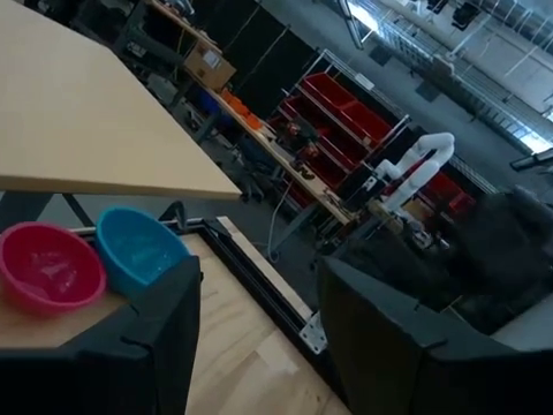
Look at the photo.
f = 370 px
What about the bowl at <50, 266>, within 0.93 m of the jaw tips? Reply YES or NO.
YES.
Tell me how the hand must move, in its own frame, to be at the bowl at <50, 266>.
0.215 m left / 0.148 m down / 0.275 m forward.
